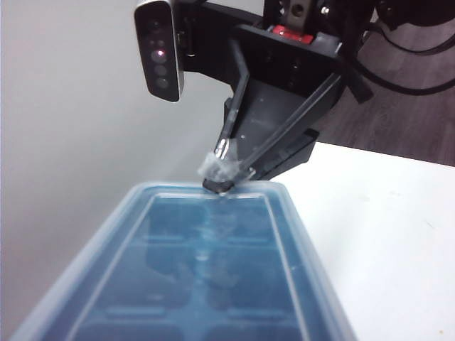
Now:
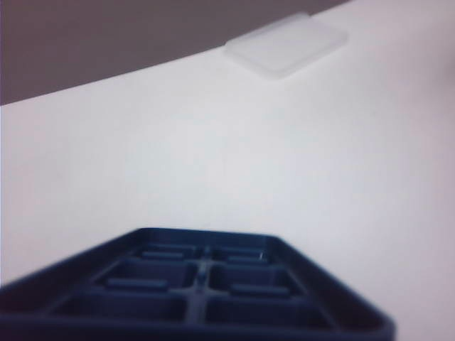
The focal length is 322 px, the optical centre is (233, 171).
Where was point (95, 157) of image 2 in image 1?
out of view
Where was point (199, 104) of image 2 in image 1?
out of view
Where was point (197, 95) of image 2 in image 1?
out of view
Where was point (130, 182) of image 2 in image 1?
out of view
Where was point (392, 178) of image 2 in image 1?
out of view
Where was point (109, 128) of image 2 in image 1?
out of view
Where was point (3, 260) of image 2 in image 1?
out of view
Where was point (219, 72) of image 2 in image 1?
out of view
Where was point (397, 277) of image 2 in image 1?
out of view
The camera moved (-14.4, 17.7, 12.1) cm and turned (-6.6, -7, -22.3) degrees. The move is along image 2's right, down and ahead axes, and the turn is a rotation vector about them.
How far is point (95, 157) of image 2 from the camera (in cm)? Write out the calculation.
In image 1: out of view, so can't triangulate
Estimated depth ≈ 19.7 cm
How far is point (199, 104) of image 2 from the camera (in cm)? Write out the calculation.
In image 1: out of view, so can't triangulate
Estimated depth ≈ 24.0 cm
